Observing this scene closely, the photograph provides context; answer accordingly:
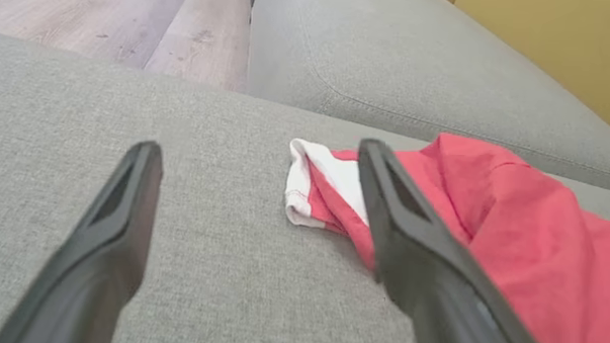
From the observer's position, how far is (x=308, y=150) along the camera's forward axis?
0.32 meters

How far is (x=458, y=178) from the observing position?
0.947 feet

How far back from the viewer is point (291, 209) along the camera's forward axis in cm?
27.8

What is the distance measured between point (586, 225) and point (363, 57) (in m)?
0.47

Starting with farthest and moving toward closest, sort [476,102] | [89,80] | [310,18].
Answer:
[310,18] → [476,102] → [89,80]

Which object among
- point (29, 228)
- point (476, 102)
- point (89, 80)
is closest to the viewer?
point (29, 228)

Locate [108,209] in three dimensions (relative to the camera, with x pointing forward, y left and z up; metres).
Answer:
(0.086, 0.035, -0.007)

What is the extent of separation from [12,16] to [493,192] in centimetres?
132.7

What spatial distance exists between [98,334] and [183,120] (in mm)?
277

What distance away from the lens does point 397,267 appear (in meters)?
0.09

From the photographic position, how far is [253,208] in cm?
27.4

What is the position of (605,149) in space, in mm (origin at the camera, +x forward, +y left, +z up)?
(718, -412, 32)

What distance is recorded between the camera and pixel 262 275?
9.31 inches

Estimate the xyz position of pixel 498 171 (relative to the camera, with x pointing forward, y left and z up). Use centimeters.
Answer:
(27.6, -10.2, 0.1)

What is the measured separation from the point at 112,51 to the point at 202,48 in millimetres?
295

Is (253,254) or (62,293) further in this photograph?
(253,254)

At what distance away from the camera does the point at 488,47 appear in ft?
3.18

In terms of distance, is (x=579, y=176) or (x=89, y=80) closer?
(x=89, y=80)

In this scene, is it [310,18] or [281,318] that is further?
[310,18]

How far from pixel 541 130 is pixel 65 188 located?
627 mm

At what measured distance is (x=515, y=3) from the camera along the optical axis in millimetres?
1286

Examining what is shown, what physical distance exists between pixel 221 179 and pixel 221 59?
1.19 metres

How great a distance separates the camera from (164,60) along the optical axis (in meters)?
1.28
